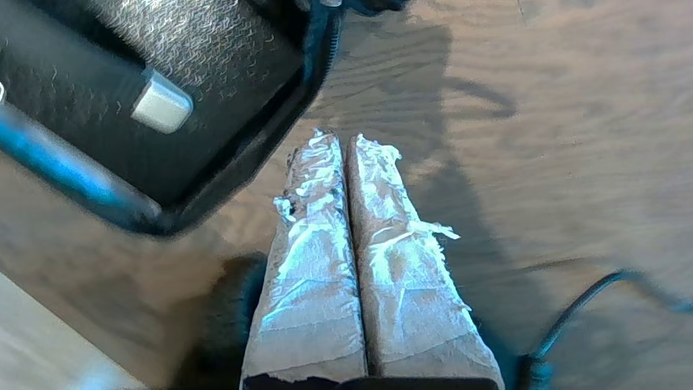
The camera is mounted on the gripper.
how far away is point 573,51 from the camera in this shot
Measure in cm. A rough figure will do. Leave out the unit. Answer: 39
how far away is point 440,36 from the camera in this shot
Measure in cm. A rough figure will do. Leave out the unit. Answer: 39
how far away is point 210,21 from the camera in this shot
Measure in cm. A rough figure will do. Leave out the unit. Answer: 23
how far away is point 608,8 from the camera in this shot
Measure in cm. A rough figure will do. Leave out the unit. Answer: 37
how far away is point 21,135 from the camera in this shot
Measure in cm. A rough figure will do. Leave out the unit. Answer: 28
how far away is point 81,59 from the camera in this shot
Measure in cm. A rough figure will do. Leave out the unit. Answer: 24
